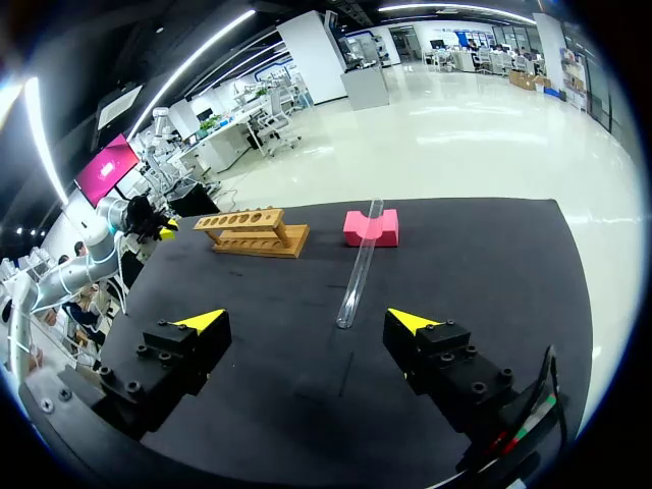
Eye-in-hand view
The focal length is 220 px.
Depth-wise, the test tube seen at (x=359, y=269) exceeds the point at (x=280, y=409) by 4.0 in.
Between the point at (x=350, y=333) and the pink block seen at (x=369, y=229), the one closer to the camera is the point at (x=350, y=333).
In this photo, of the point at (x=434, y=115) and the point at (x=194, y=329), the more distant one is the point at (x=434, y=115).
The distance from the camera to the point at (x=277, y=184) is 93.1 in.
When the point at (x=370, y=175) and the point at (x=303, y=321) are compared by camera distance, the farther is the point at (x=370, y=175).
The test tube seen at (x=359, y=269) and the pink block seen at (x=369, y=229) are 2.4 in apart.
